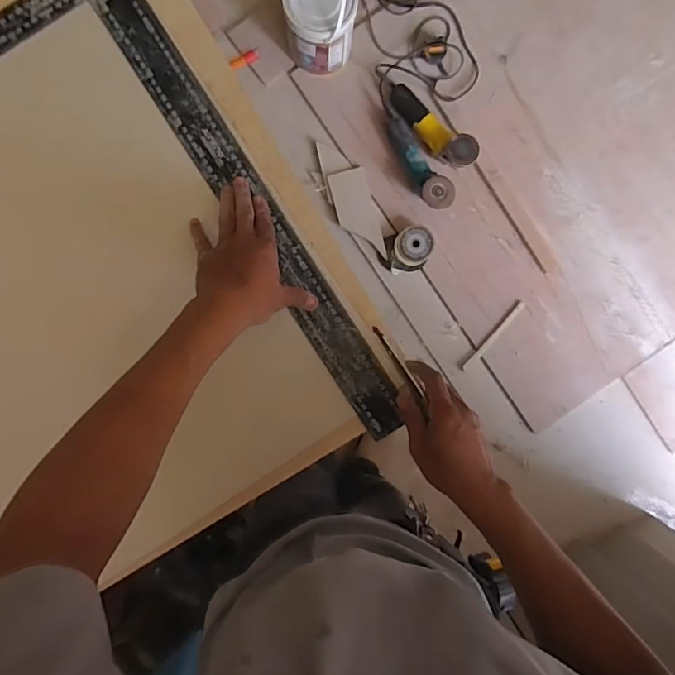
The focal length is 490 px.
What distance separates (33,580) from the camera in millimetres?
267

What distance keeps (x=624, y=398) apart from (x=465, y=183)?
0.747 m

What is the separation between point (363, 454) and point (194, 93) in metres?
0.975

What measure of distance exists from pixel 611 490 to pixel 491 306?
0.599 metres

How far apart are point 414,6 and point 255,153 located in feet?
3.580

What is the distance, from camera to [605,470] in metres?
1.337

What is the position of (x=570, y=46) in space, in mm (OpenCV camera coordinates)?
(625, -780, 1311)

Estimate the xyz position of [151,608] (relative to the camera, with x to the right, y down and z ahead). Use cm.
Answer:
(-46.4, 67.7, 122.1)

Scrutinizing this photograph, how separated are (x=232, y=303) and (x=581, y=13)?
4.575 ft

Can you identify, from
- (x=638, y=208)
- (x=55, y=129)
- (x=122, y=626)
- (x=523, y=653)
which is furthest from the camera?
(x=638, y=208)

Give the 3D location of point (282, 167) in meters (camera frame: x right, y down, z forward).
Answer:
(-0.061, -0.188, 0.542)

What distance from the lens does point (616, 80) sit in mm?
1339

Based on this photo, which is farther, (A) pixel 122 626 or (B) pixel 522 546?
(A) pixel 122 626

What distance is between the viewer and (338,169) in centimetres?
130.5

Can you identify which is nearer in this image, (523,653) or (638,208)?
(523,653)

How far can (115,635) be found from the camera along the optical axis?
115.2 cm

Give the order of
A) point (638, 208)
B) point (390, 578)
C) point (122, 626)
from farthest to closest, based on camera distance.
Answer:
1. point (638, 208)
2. point (122, 626)
3. point (390, 578)

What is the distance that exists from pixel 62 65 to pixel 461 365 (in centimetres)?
110.8

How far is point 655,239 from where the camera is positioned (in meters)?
1.366

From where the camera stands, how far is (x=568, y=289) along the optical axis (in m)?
1.329

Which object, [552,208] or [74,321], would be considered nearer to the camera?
[74,321]

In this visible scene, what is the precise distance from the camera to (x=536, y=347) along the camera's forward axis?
1352 mm

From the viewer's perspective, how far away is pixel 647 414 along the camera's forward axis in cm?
136.1
